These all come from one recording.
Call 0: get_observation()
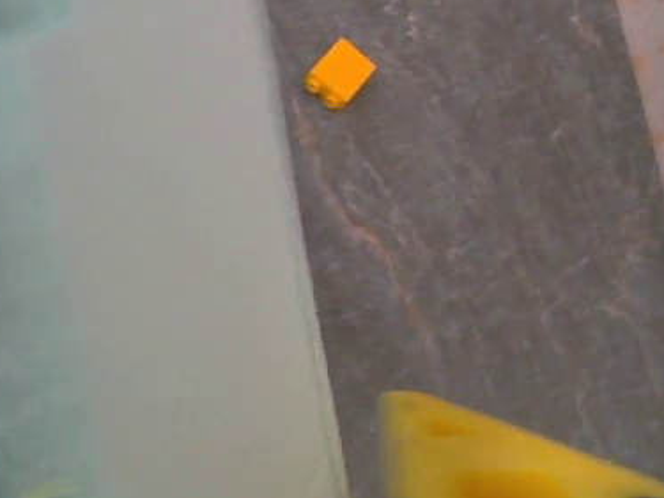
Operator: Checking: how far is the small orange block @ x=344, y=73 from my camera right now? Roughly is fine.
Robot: 463 millimetres
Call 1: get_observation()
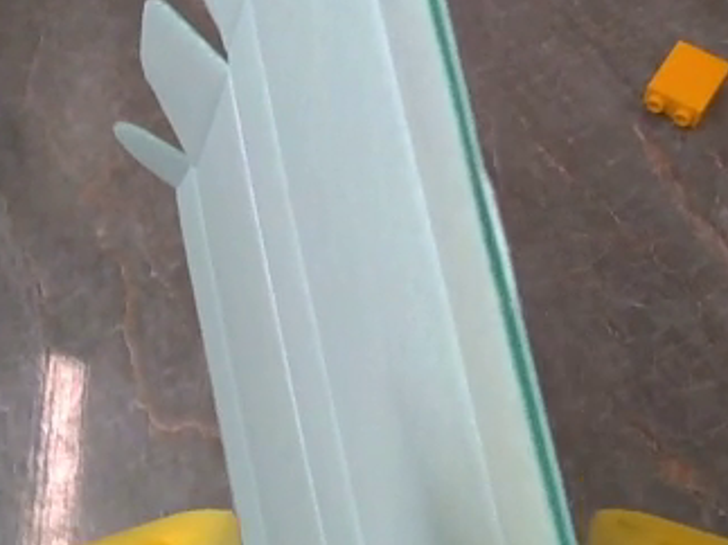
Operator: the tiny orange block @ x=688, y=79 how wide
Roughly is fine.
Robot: 33 millimetres
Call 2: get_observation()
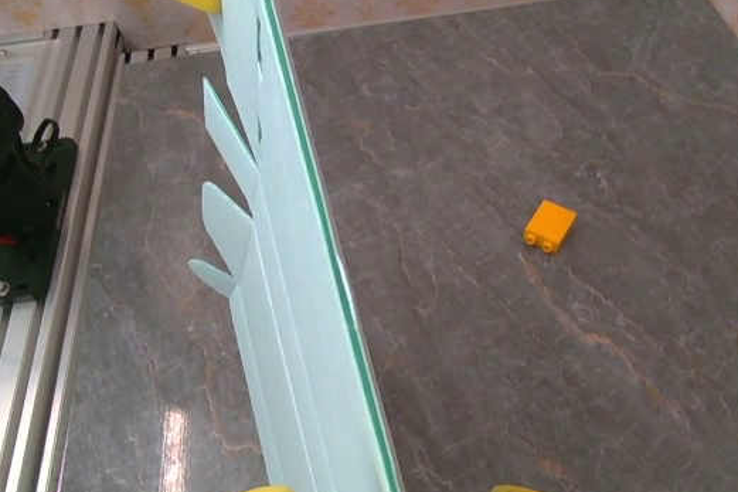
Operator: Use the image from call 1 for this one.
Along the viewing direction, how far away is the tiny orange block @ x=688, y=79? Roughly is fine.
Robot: 473 millimetres
